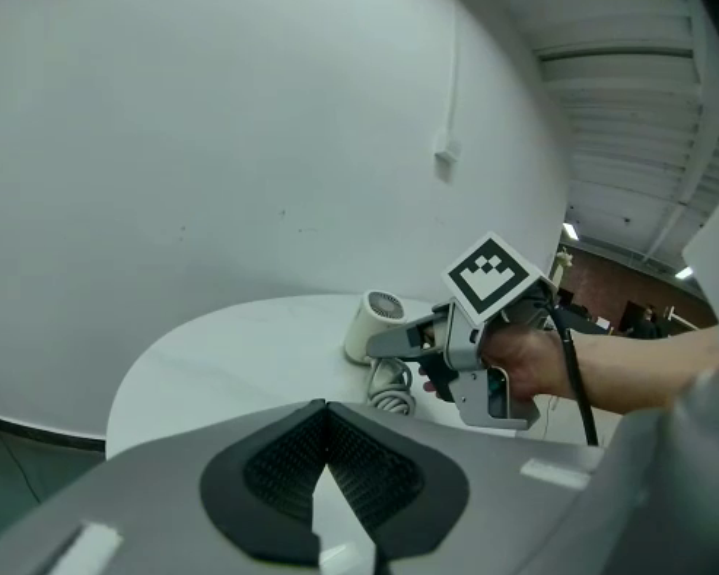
**Camera distance of the dryer near x=375, y=323 (cm)? Number only.**
31.0

**Who's farther from the camera here, the spot at x=308, y=396 or the spot at x=251, y=307?**
spot at x=251, y=307

**Give me the depth of the spot at x=251, y=365. [cm] Number only.**
29.3

**For the log: distance between the spot at x=429, y=247 and the dryer near x=375, y=323 (cm)? Number only.**
66.4

**What depth would a depth sensor at the camera report for the spot at x=436, y=336 (cm)? Number only.**
21.4

**please estimate depth for the spot at x=455, y=264
[cm] Number only.**
20.6

**The spot at x=133, y=259 — depth (cm)? Number only.**
37.8

